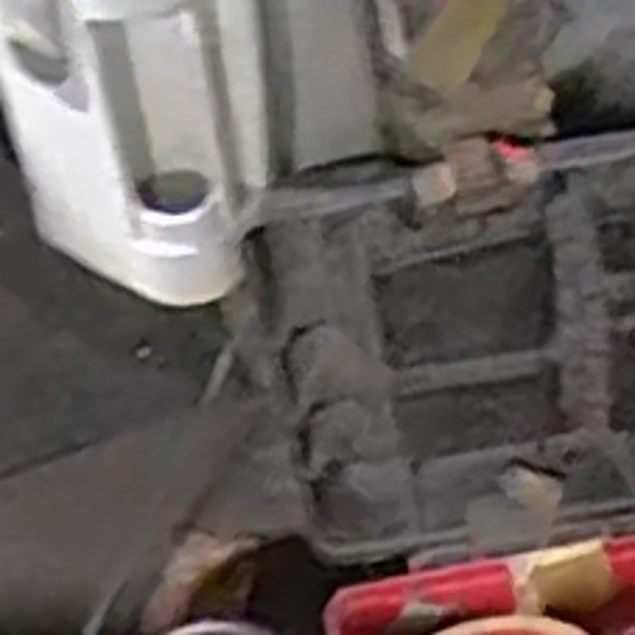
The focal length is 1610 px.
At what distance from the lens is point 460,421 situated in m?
0.654

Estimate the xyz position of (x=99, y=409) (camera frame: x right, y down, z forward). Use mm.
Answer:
(-129, 54, 983)

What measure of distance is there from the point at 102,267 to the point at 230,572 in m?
0.282

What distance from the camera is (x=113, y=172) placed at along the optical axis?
581 mm

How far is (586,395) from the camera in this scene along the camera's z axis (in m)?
0.668

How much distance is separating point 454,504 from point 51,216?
0.210m

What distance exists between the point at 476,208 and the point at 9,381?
20.38 inches

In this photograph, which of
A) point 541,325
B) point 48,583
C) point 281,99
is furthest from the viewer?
point 48,583

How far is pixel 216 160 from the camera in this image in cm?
59.1

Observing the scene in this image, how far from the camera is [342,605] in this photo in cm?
68.5

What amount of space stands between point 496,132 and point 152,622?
379 millimetres

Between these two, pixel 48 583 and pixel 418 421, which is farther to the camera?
pixel 48 583

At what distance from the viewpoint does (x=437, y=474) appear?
27.39 inches

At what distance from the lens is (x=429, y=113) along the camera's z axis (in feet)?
1.927

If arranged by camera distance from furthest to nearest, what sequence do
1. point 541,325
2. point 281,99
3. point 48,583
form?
point 48,583 → point 541,325 → point 281,99

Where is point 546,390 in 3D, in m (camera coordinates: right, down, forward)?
(0.094, 0.030, 0.655)

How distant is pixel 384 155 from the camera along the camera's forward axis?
0.612m

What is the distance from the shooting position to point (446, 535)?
69.9cm

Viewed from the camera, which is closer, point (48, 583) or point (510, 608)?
point (510, 608)

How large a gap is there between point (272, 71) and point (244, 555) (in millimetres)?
361

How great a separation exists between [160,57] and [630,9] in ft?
1.197

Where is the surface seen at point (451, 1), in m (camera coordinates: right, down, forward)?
(0.046, -0.109, 0.548)
